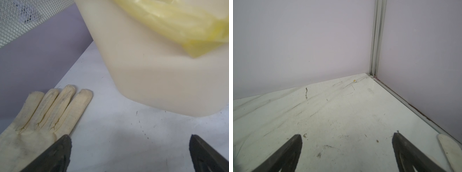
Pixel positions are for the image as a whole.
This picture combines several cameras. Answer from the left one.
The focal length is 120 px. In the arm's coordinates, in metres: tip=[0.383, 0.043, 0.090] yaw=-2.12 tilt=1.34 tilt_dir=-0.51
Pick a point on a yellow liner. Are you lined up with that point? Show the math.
Yellow liner: at (200, 33)
Where the gripper would land if lowered vertically: (141, 170)
Error right in the image ≈ 0.054 m
Error up in the image ≈ 0.027 m
Image right, in the arm's axes = (cos(yaw), sin(yaw)) = (cos(-2.12), sin(-2.12)) = (-0.522, -0.853)
Image up, in the arm's axes = (-sin(yaw), cos(yaw)) = (0.853, -0.522)
Move = error right × image right + error up × image up = 0.054 × (-0.522, -0.853) + 0.027 × (0.853, -0.522) = (-0.005, -0.060) m
Target = tip + move = (0.383, 0.043) + (-0.005, -0.060) = (0.378, -0.017) m
Length of the move = √((-0.005)² + (-0.060)²) = 0.060 m
Lined up (within 0.02 m)? 0.060 ≥ 0.02, so no
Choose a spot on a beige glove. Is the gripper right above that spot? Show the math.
Beige glove: at (39, 120)
Where the gripper would land if lowered vertically: (141, 170)
Error right in the image ≈ -0.170 m
Error up in the image ≈ 0.073 m
Image right, in the arm's axes = (cos(yaw), sin(yaw)) = (cos(-2.12), sin(-2.12)) = (-0.522, -0.853)
Image up, in the arm's axes = (-sin(yaw), cos(yaw)) = (0.853, -0.522)
Move = error right × image right + error up × image up = -0.170 × (-0.522, -0.853) + 0.073 × (0.853, -0.522) = (0.151, 0.107) m
Target = tip + move = (0.383, 0.043) + (0.151, 0.107) = (0.534, 0.150) m
Length of the move = √(0.151² + 0.107²) = 0.185 m
Lined up (within 0.02 m)? 0.185 ≥ 0.02, so no
